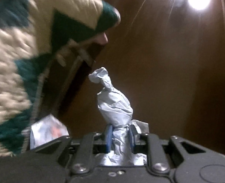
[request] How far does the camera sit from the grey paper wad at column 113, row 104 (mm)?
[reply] 132
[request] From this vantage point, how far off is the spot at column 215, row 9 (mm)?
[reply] 445
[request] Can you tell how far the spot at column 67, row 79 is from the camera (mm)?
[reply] 416
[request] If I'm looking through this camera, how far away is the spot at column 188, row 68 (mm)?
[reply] 425
